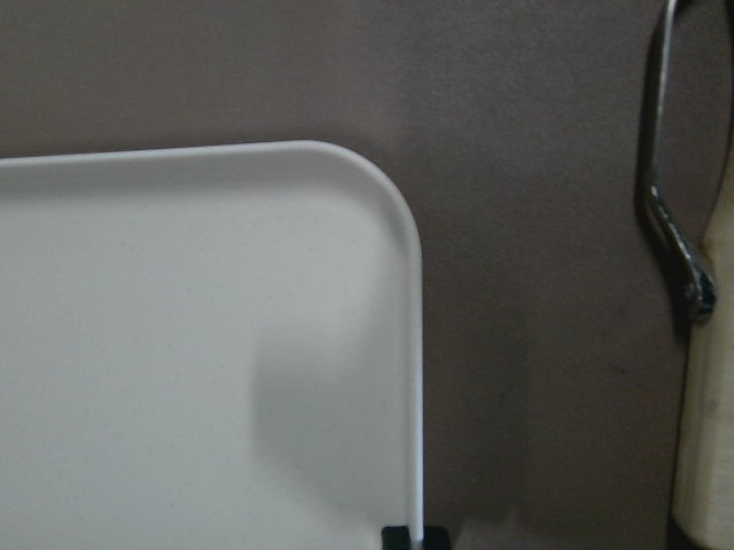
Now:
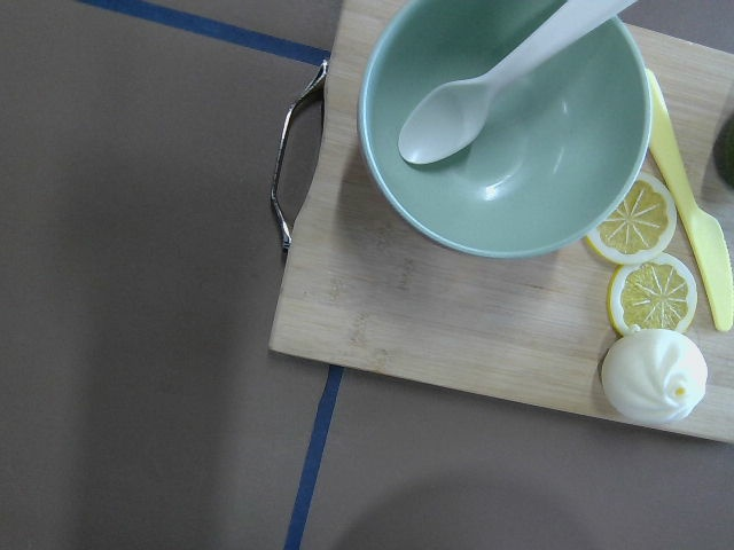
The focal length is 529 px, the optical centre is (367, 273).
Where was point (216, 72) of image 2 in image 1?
out of view
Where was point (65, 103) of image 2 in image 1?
[228, 84]
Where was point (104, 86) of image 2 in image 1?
[290, 40]
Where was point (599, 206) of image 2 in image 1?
out of view
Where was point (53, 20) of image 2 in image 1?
out of view
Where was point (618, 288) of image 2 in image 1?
out of view
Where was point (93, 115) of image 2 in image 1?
[274, 95]
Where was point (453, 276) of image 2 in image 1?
out of view
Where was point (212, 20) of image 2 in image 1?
out of view
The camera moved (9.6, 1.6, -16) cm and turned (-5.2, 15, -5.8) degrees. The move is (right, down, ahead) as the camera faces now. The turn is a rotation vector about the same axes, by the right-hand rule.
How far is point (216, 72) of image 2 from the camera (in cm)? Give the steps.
Match in image 1: out of view, so can't triangulate
Estimated depth ≈ 31.4 cm
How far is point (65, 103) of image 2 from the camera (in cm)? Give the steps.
Match in image 1: (228, 84)
Lens distortion: small
Without the rotation = (228, 84) rotated by (5.2, -15, 5.8) degrees = (82, -20)
Disparity in y = -20 − 103 = -123 px
Pixels from centre = -20 − 273 = -293 px
Depth = (focal length × move down − pixels from centre × move ahead) ÷ disparity = (529 × 1.6 − (-293) × (-16)) ÷ (-123) = (846.4 − 4688) ÷ (-123) = -3841.6 ÷ (-123) = 31.2 cm
